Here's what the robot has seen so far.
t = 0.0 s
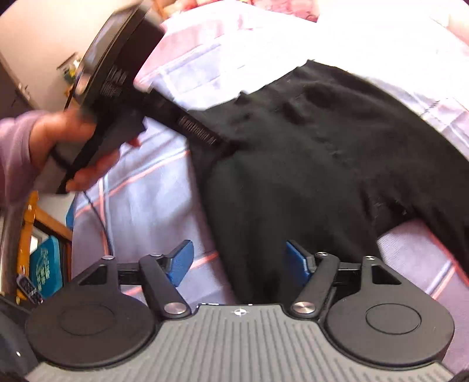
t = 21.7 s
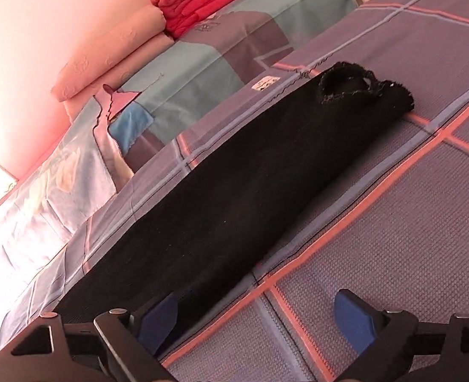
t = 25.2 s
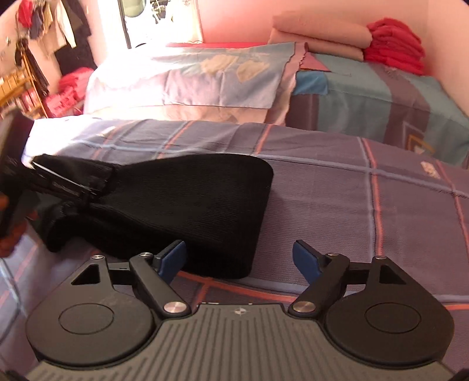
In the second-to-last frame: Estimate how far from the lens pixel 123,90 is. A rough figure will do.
I'd say 950 millimetres.

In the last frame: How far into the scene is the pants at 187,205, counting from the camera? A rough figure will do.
Estimated at 180 millimetres.

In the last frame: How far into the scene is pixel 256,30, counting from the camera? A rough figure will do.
It's 1054 millimetres away.

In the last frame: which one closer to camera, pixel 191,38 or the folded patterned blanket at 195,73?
The folded patterned blanket at 195,73.

